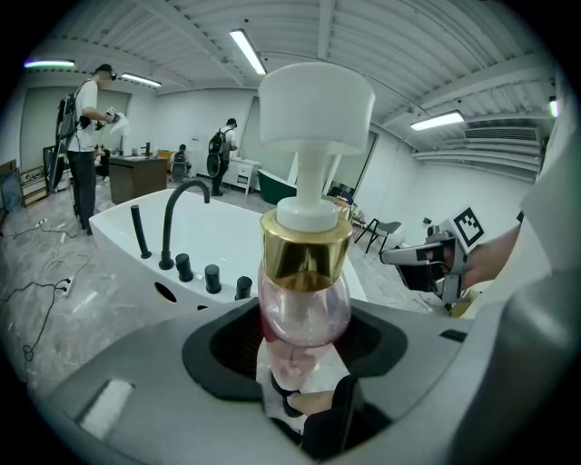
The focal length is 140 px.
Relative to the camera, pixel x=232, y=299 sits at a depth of thirty-seven centimetres.
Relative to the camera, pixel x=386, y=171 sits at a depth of three hundred four centimetres.
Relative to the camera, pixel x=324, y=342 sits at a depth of seven centimetres.
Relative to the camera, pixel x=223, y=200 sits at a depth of two hundred fifty-three centimetres.
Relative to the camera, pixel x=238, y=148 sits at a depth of three hundred eighteen centimetres.
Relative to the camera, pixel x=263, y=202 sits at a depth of three hundred two centimetres.
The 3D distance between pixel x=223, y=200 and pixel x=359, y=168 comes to three hundred forty centimetres.
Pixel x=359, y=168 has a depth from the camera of three hundred twenty-six centimetres.
